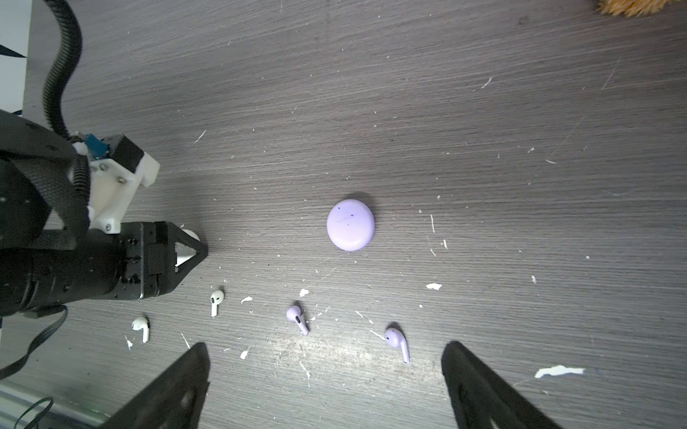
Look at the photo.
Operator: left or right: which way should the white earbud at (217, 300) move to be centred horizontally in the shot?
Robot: right
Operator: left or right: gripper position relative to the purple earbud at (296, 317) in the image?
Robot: right
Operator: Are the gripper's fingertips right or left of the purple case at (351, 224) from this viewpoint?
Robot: left
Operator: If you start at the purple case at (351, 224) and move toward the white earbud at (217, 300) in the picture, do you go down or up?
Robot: down
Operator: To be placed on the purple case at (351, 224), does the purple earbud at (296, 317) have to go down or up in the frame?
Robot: up
